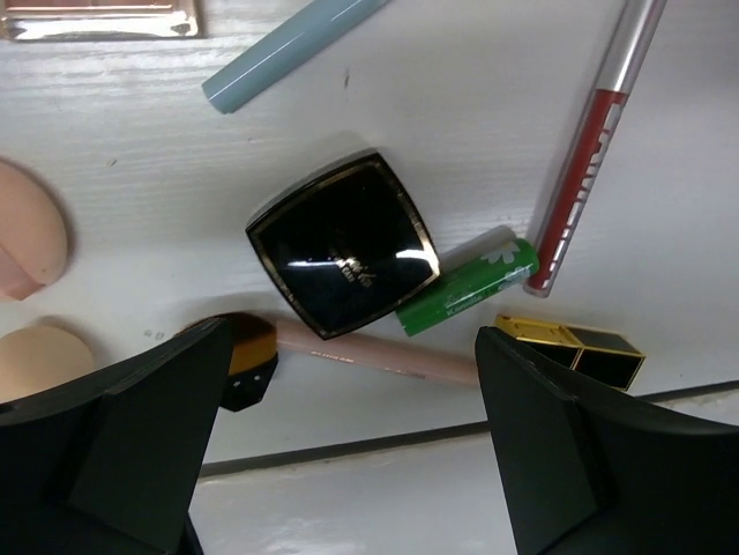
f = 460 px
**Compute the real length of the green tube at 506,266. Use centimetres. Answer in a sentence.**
The object referred to as the green tube at 506,266 is roughly 6.7 centimetres long.

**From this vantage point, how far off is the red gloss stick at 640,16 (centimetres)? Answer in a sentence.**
The depth of the red gloss stick at 640,16 is 17.8 centimetres.

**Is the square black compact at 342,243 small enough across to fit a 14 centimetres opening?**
Yep

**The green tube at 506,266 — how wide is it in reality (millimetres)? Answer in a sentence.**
To grasp the green tube at 506,266, the gripper must open about 18 millimetres.

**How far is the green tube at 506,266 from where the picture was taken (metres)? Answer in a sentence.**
The green tube at 506,266 sits 0.200 metres from the camera.

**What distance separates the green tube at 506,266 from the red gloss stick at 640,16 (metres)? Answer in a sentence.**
The distance separating the green tube at 506,266 and the red gloss stick at 640,16 is roughly 0.111 metres.

